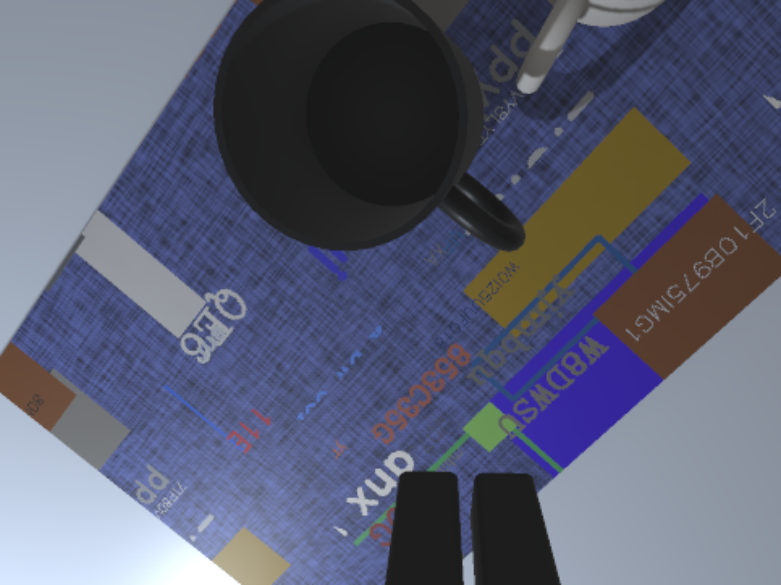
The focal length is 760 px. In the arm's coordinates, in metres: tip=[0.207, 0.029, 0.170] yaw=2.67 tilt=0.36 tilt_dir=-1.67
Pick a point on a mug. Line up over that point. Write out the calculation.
Mug: pixel (353, 125)
Where the gripper would land: (502, 238)
Error right in the image ≈ -0.075 m
Error up in the image ≈ 0.052 m
Image right, in the arm's axes = (cos(yaw), sin(yaw)) = (cos(2.67), sin(2.67)) = (-0.891, 0.454)
Image up, in the arm's axes = (-sin(yaw), cos(yaw)) = (-0.454, -0.891)
Move = error right × image right + error up × image up = -0.075 × (-0.891, 0.454) + 0.052 × (-0.454, -0.891) = (0.043, -0.080) m
Goal = tip + move = (0.207, 0.029) + (0.043, -0.080) = (0.250, -0.051) m
Distance to move = √(0.043² + (-0.080)²) = 0.091 m
Already lined up (within 0.02 m)? 0.091 ≥ 0.02, so no
